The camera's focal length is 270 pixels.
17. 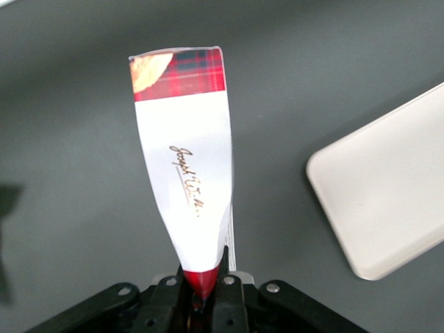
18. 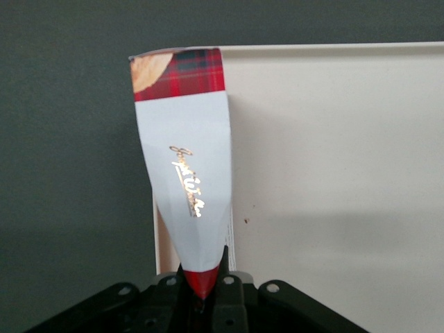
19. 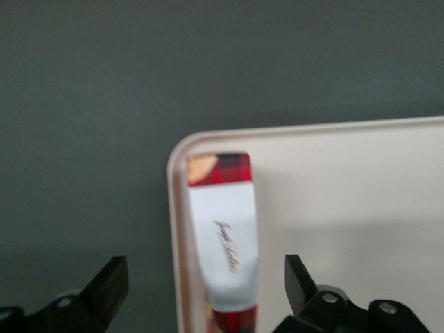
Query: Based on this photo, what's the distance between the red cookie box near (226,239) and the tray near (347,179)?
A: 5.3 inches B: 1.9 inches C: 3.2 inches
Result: A
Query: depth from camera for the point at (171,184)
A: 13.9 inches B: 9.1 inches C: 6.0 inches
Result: B
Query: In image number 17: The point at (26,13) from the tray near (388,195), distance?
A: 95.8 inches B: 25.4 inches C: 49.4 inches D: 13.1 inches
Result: B
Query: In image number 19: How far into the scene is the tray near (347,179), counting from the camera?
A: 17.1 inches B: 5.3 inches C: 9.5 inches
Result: C
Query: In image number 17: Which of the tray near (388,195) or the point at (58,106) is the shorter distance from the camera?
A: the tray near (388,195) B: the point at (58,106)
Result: B
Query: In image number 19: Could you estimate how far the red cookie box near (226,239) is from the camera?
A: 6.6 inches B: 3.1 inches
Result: A
